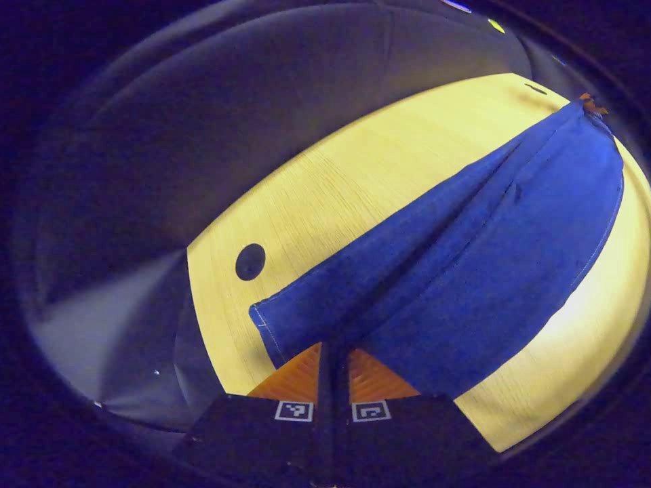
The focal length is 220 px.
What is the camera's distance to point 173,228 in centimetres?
31.9

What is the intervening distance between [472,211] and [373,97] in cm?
27.0

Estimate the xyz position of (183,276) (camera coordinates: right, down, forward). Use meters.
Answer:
(-0.307, 0.078, 0.391)

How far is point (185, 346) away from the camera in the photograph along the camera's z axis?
35.9cm

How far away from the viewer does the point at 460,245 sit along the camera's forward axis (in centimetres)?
17.3

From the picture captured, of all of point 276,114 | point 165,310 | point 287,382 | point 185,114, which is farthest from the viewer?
point 165,310

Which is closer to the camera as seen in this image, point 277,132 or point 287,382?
point 287,382

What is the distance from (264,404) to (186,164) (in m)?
0.302

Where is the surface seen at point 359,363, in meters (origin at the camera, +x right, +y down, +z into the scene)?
(0.020, 0.082, 0.112)

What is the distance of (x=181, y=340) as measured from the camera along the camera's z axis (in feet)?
1.200

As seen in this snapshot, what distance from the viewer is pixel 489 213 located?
169 millimetres

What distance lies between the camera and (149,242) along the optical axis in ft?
0.986

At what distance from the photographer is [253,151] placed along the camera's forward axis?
28.3cm

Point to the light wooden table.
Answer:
[335,190]

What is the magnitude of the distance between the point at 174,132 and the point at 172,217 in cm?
17.5

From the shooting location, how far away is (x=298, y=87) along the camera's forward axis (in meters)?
0.210

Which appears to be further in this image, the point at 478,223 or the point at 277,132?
the point at 277,132

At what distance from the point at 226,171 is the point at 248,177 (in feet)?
0.146
